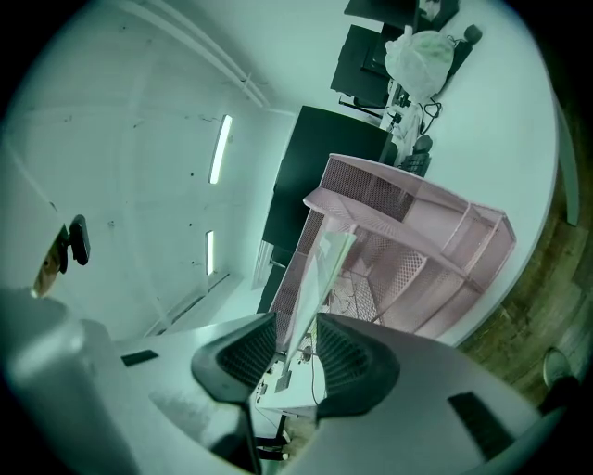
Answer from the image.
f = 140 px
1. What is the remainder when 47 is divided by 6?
The remainder is 5.
2. distance camera the surface at [172, 234]
About 6.5 feet.
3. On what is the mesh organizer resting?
On a white table
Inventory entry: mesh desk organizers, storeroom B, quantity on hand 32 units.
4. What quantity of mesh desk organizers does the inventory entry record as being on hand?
The entry records 32 units on hand.
5. I want to know how far the organizer near [418, 203] is from the camera.
About 1.0 feet.
6. So is the surface at [254, 147] further from the camera than 5 feet, would you say? (Y/N)
Y.
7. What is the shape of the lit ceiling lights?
Long, narrow rectangles
8. quick q: the surface at [245, 124] under 17 feet from the cam? (Y/N)
Y.
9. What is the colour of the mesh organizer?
Pale pink
